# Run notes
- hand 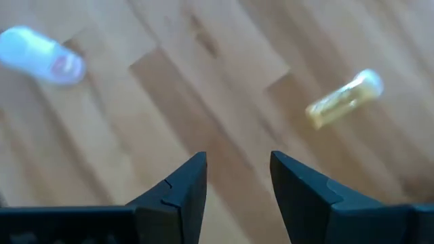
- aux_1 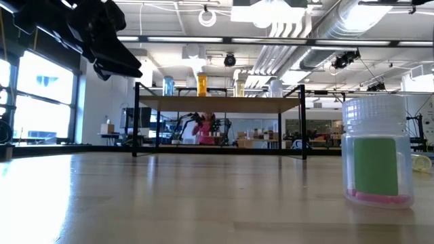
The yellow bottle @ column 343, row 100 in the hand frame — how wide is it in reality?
1.0 inches
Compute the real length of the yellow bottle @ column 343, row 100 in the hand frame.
3.3 inches
